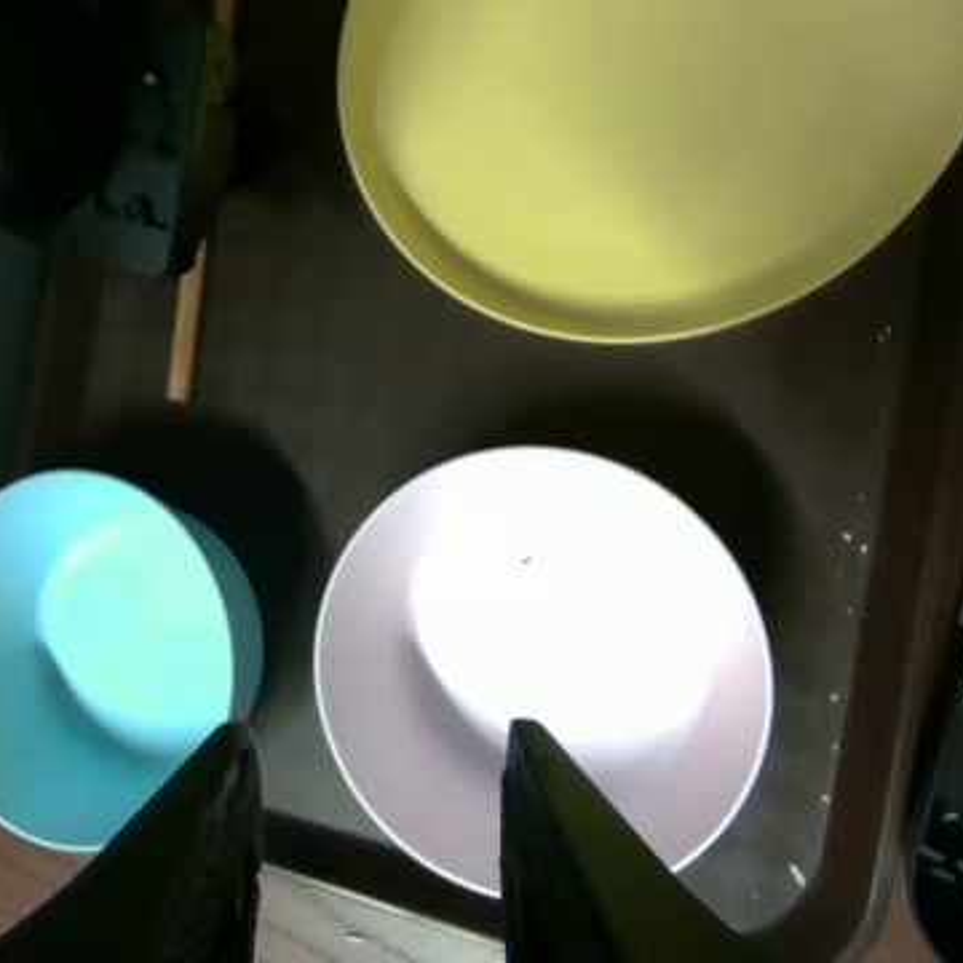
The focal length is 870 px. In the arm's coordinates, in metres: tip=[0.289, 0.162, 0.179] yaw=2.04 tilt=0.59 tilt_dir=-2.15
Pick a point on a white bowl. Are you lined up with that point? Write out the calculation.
White bowl: at (541, 600)
Going straight down, the gripper lands at: (563, 633)
Offset right in the image ≈ -0.006 m
Offset up in the image ≈ 0.010 m
Image right, in the arm's axes = (cos(yaw), sin(yaw)) = (cos(2.04), sin(2.04)) = (-0.452, 0.892)
Image up, in the arm's axes = (-sin(yaw), cos(yaw)) = (-0.892, -0.452)
Move = offset right × image right + offset up × image up = -0.006 × (-0.452, 0.892) + 0.010 × (-0.892, -0.452) = (-0.006, -0.010) m
New position = tip + move = (0.289, 0.162) + (-0.006, -0.010) = (0.283, 0.152) m
Length of the move = √((-0.006)² + (-0.010)²) = 0.012 m
Lined up (within 0.02 m)? 0.012 < 0.02, so yes
